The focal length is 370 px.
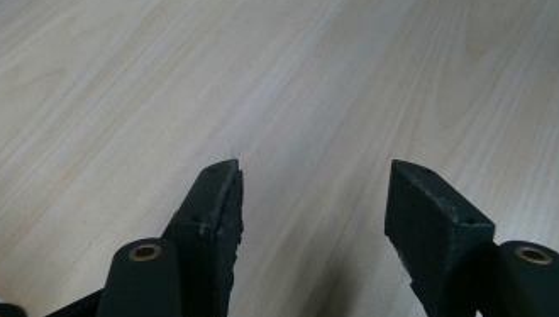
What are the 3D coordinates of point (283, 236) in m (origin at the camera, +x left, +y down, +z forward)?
(-0.002, 0.029, 0.135)

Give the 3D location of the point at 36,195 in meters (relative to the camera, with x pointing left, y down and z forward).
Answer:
(0.098, 0.015, 0.148)

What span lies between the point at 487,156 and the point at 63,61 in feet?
0.650

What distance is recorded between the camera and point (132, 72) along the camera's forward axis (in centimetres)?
17.6

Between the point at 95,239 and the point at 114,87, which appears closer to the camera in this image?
the point at 95,239

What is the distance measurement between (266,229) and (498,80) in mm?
122

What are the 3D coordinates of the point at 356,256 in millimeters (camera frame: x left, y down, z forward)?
(-28, 35, 130)

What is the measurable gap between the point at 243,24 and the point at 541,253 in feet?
0.530

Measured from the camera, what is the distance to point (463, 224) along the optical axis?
7.0 centimetres

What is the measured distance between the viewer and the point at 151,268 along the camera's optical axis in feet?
0.210

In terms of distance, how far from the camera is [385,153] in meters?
0.149

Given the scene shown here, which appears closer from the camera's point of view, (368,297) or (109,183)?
(368,297)

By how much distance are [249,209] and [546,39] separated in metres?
0.159

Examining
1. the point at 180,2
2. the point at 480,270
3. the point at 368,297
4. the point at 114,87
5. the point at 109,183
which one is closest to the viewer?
the point at 480,270

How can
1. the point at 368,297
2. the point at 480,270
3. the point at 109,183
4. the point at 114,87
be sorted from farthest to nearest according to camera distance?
the point at 114,87, the point at 109,183, the point at 368,297, the point at 480,270

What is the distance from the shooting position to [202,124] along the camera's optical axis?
160mm

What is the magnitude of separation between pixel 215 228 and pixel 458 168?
0.109 meters

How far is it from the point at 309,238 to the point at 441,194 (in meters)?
0.063

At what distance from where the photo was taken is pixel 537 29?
0.174 meters

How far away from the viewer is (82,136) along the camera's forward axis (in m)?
0.161

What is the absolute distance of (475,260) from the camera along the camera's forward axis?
71mm

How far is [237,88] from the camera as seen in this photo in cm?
16.8

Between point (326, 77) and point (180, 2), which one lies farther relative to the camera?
point (180, 2)
